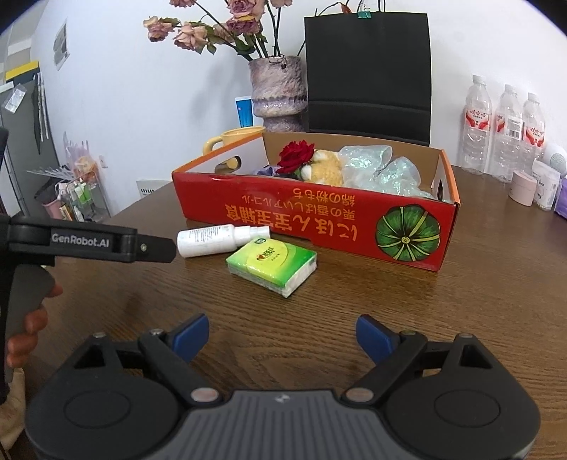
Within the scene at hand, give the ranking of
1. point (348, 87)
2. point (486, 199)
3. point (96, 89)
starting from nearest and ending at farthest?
point (486, 199), point (348, 87), point (96, 89)

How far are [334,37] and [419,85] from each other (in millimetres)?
190

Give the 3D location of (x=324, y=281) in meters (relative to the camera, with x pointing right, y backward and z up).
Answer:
(0.035, -0.227, -0.023)

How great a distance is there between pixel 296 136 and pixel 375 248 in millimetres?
296

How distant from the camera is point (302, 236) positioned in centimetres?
27.3

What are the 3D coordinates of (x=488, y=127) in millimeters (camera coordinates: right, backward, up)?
(428, -376, 267)

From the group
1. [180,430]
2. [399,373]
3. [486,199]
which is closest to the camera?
[180,430]

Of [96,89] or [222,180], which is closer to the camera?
[222,180]

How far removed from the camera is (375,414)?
4.9 cm

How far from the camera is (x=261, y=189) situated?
0.26 meters

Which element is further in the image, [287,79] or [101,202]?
[101,202]

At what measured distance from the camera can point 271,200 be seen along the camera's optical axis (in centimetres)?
26.0

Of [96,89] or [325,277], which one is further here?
[96,89]

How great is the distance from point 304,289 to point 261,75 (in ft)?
1.68

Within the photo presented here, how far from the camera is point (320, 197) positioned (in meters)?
0.23

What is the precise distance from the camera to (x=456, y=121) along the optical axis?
44.5 cm

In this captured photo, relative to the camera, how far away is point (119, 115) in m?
0.97

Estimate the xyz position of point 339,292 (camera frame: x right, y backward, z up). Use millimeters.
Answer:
(46, -215, -31)

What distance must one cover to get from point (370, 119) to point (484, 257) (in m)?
0.35

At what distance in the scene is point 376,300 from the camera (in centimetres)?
20.2

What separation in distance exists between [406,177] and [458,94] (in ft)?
1.22

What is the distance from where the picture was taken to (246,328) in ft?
0.63

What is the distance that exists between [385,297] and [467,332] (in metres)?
0.08
